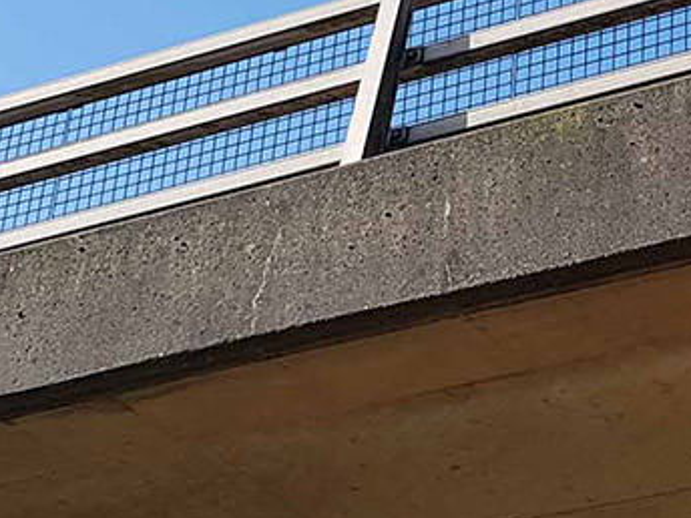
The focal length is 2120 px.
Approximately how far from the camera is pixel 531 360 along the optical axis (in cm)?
578

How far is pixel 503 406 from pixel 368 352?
1.63ft

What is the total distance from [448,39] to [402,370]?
42.8 inches

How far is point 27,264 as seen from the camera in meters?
6.19

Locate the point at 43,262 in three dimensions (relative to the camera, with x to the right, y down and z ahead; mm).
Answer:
(-843, 9, 6162)

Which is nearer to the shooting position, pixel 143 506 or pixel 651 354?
pixel 651 354

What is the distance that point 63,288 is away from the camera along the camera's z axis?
607 cm

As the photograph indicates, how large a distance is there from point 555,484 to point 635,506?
309 mm

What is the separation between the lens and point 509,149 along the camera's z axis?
5.49 m

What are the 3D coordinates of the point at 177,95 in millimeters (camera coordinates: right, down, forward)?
(-527, -523, 6922)

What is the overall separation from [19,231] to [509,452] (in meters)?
1.76

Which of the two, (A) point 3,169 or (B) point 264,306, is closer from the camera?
(B) point 264,306

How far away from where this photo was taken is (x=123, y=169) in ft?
22.3

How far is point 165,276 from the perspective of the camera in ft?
19.4

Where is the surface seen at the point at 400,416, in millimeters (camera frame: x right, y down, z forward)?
(161, 455, 6146)

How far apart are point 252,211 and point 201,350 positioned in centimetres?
43

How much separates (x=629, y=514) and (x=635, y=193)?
1.72 metres

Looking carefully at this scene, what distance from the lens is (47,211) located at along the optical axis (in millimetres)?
6866

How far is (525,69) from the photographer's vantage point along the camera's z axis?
6126mm

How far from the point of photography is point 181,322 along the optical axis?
5793 millimetres

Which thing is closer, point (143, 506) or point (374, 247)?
point (374, 247)
